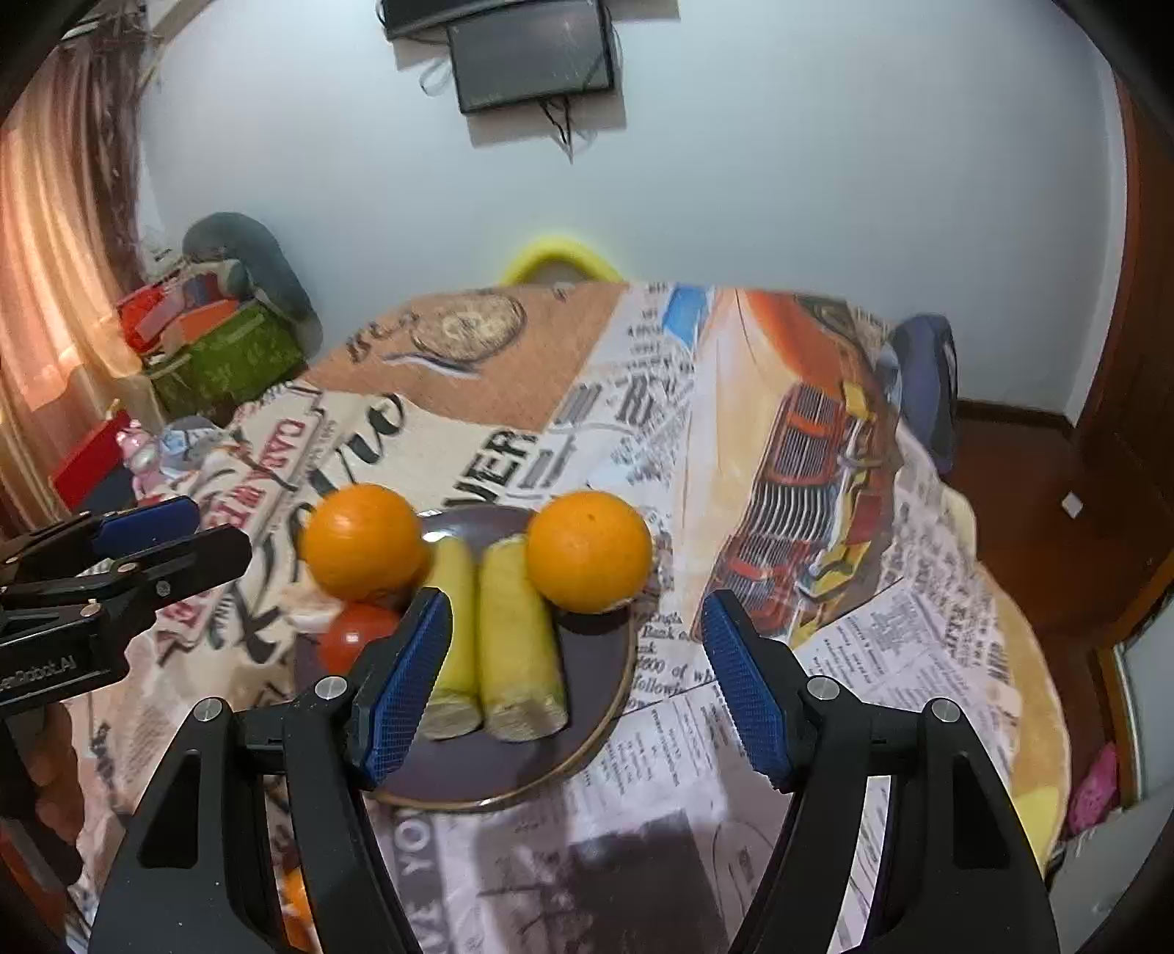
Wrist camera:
1. After spinning the image a half circle, would the red tomato seen at (360, 624) lie left or right of centre?
[1] left
[2] right
[2]
2. Would the red tomato seen at (360, 624) appear on the right or left if this photo were shown mirrored?
[1] left
[2] right
[2]
